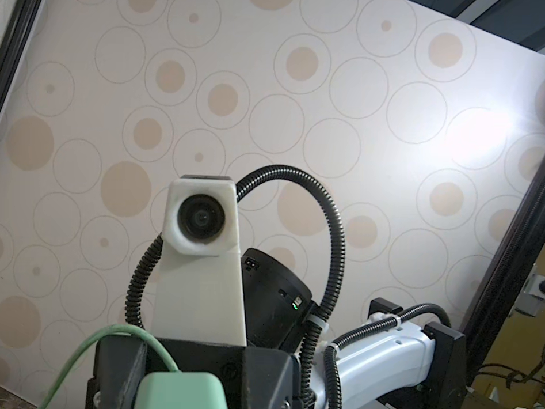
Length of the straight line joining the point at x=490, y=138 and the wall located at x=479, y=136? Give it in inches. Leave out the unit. 0.8
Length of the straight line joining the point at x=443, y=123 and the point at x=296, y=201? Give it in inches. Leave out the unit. 11.5
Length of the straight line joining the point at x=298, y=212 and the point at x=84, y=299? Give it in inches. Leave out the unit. 18.1
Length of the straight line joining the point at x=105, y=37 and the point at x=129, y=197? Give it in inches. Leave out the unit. 12.0
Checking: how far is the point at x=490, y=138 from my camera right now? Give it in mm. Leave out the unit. 835
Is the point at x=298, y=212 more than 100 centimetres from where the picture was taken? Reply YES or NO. NO
